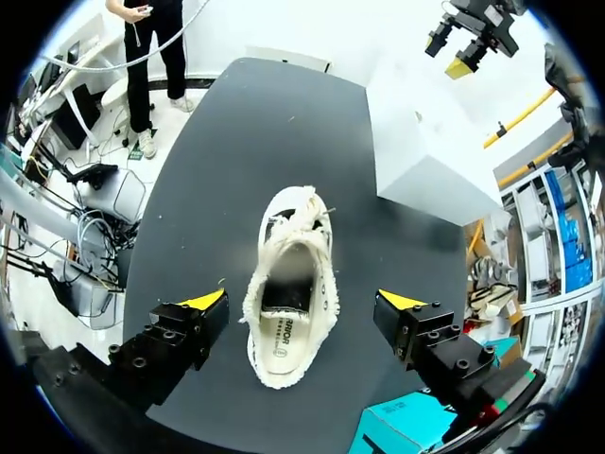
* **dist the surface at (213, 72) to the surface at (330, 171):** 165.1cm.
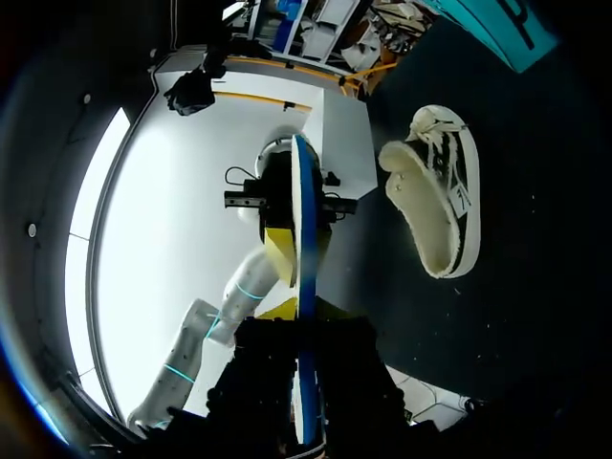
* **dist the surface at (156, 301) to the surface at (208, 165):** 119.9cm.
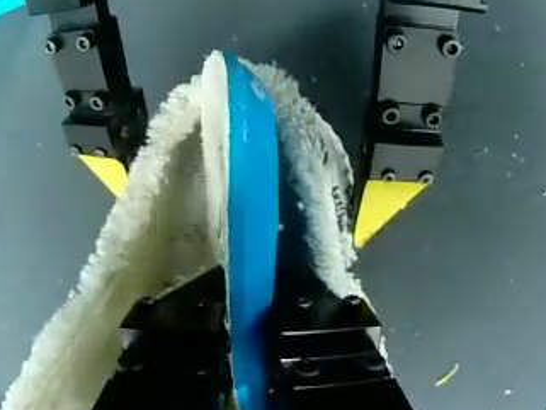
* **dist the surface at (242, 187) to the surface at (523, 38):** 15.5cm.
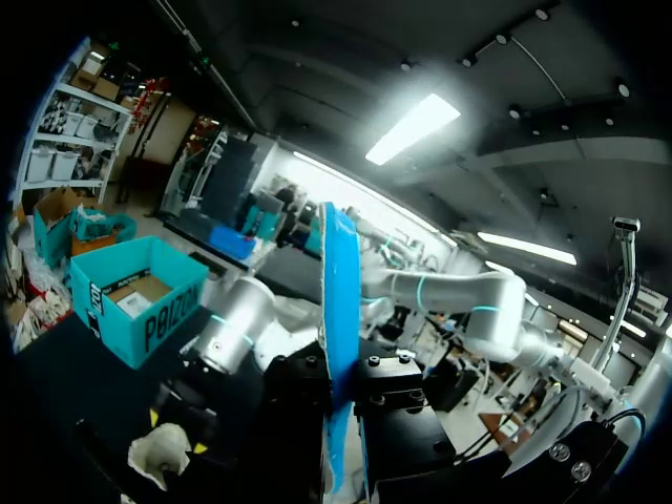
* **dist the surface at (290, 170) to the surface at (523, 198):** 453.6cm.
